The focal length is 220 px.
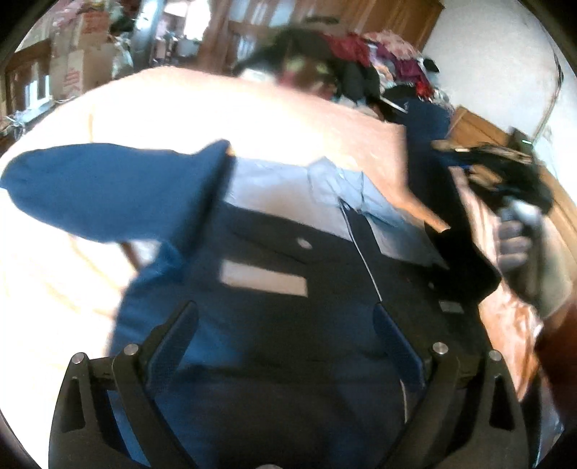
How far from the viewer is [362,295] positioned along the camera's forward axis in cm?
22.4

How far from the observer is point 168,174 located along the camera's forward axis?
0.228 metres

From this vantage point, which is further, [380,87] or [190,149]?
[380,87]

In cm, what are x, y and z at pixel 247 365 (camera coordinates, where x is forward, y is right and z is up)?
(14.0, -2.8, -9.2)

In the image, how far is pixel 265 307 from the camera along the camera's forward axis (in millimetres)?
180

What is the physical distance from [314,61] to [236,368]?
1.617 meters

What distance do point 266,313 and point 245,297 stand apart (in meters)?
0.022

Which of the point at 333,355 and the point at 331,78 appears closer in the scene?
the point at 333,355

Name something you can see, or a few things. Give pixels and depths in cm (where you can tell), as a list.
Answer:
- raised sleeve (458,253)
- orange bed (252,119): 43.5 cm
- navy work shirt (325,325): 18.6 cm
- wooden headboard (480,130)

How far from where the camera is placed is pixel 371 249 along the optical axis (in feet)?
0.945

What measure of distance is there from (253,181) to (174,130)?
0.166m

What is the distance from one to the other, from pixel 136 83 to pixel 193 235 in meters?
0.659

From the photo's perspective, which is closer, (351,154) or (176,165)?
(176,165)

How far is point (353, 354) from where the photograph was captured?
0.171m

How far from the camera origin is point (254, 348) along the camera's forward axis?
15.2 cm

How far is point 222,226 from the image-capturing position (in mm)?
223

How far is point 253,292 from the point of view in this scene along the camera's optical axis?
0.187 m

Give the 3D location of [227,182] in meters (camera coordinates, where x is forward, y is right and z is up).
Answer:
(0.269, -0.075, 0.072)
